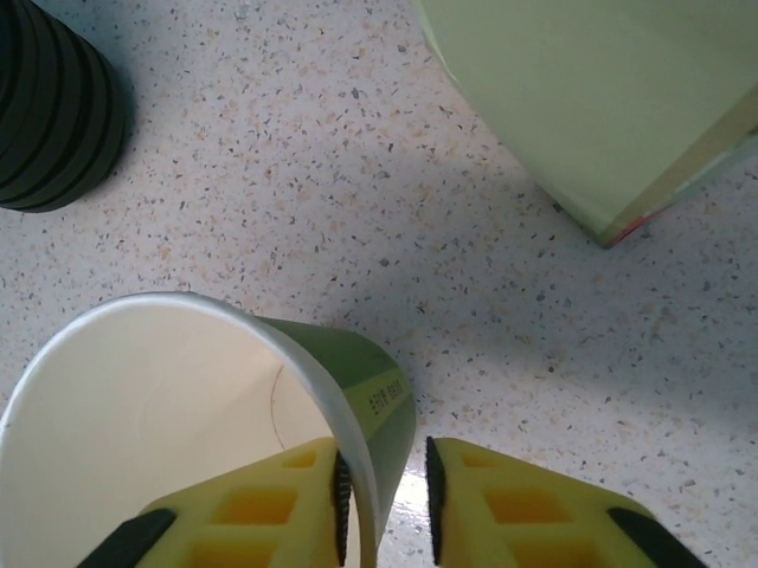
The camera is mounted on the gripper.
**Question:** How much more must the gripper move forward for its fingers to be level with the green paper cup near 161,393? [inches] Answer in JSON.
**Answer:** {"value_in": 1.5}

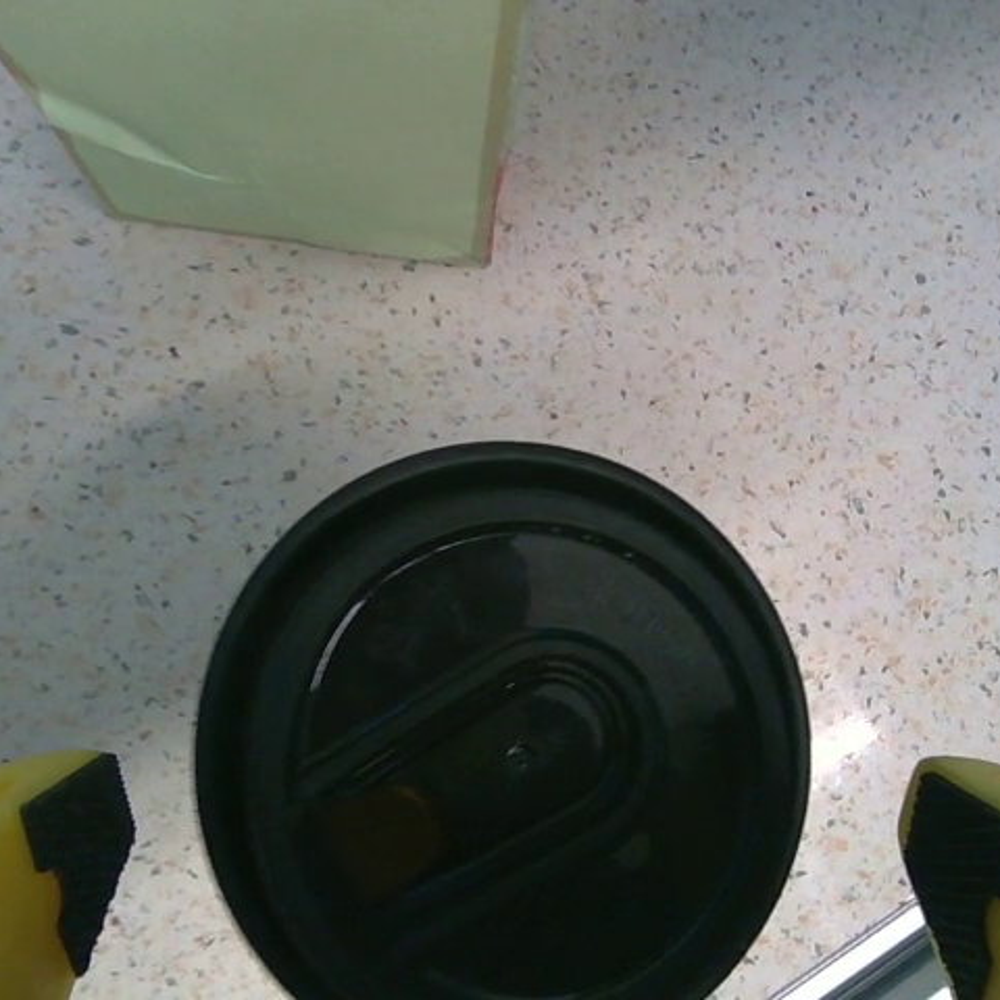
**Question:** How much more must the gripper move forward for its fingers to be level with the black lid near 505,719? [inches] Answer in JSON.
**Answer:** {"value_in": 1.0}

